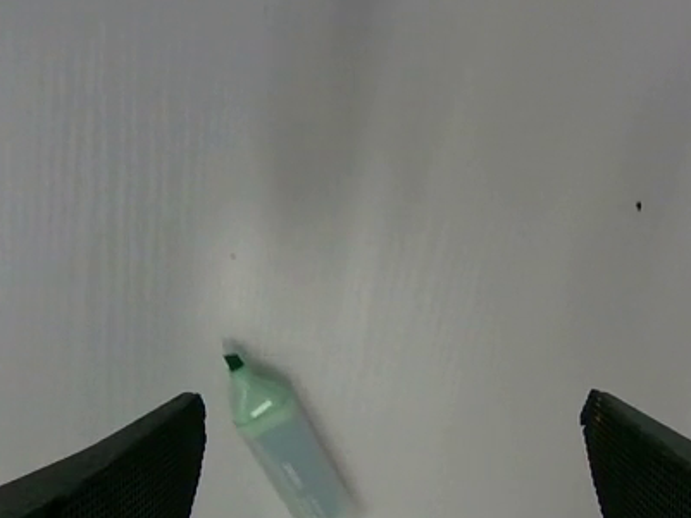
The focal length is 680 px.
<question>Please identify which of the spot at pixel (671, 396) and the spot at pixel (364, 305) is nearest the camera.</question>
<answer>spot at pixel (364, 305)</answer>
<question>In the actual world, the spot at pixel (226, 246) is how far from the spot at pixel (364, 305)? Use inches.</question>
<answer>2.2</answer>
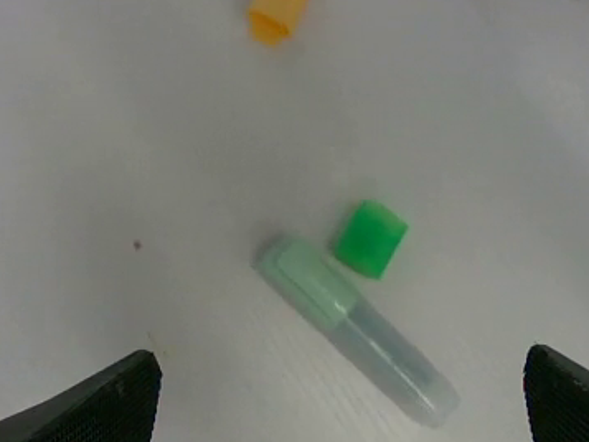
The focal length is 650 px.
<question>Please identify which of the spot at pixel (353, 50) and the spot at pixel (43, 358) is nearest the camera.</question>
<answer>spot at pixel (43, 358)</answer>
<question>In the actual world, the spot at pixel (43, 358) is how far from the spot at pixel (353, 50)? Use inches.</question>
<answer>8.1</answer>
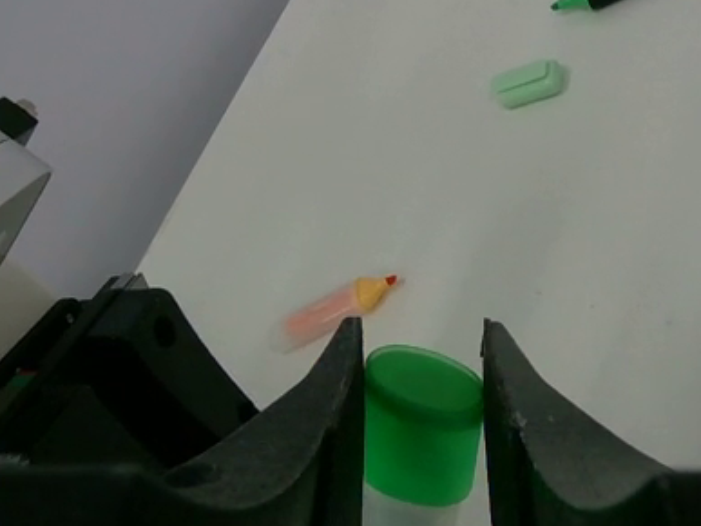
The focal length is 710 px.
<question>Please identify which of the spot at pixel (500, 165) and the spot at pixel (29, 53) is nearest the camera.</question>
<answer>spot at pixel (500, 165)</answer>
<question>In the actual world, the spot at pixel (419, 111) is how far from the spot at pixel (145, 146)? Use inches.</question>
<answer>13.1</answer>
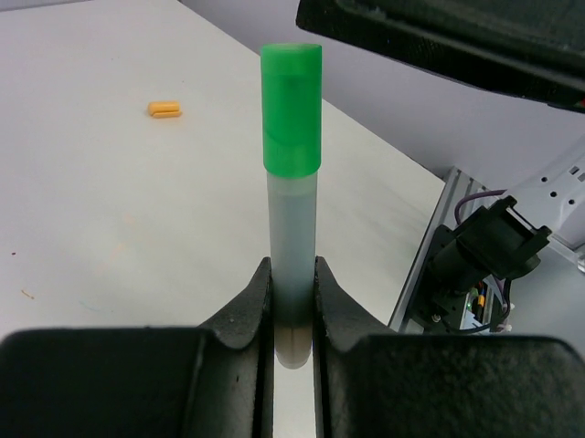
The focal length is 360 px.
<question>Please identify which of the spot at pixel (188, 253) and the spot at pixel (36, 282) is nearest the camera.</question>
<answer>spot at pixel (36, 282)</answer>
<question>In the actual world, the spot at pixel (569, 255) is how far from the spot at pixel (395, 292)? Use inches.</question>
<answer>18.0</answer>
